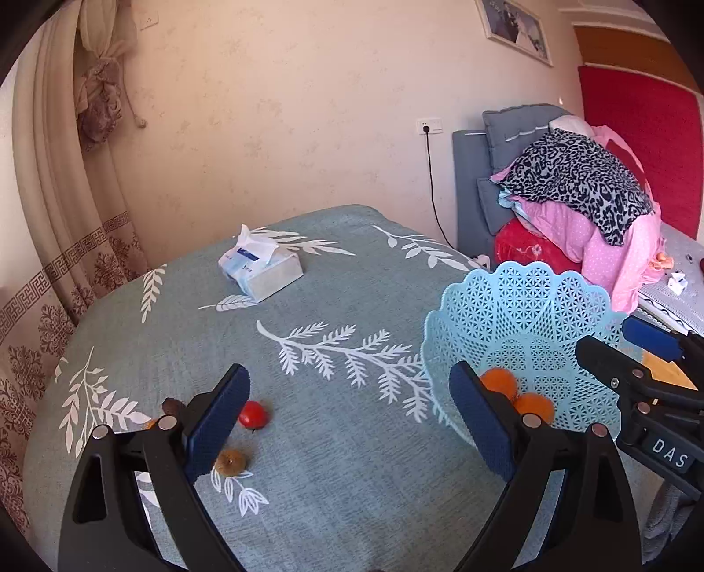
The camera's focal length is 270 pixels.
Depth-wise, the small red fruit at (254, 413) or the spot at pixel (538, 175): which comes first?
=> The small red fruit at (254, 413)
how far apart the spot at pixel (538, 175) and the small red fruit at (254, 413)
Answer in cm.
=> Approximately 155.1cm
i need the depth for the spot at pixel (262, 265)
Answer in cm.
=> Approximately 37.0cm
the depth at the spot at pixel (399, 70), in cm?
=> Approximately 102.8cm
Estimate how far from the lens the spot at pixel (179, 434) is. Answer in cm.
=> Approximately 6.3cm
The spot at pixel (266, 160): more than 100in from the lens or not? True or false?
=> False
